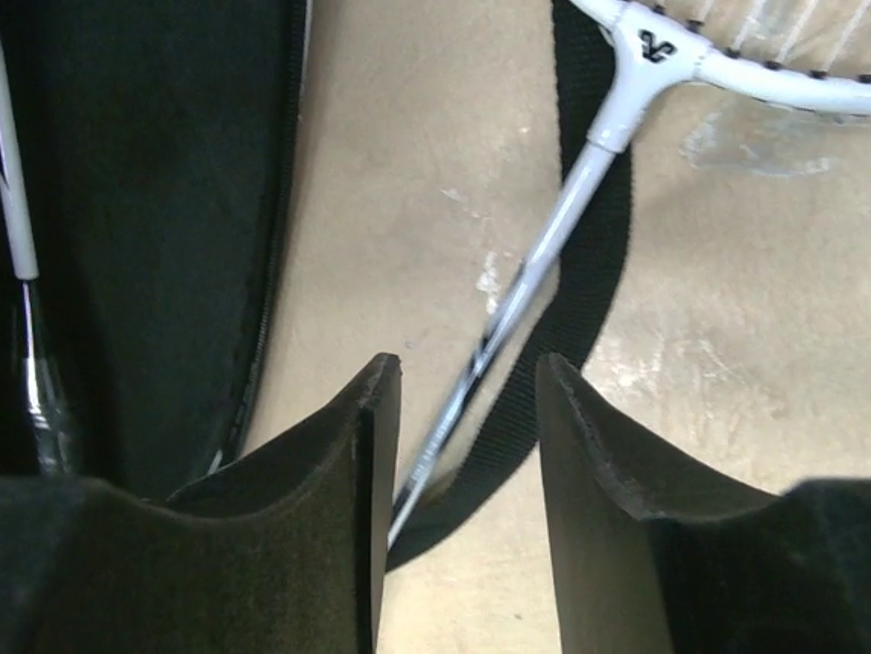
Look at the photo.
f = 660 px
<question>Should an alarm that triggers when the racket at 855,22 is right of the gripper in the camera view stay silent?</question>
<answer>No.</answer>
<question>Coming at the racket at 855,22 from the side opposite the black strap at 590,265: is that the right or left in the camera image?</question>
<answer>Right.</answer>
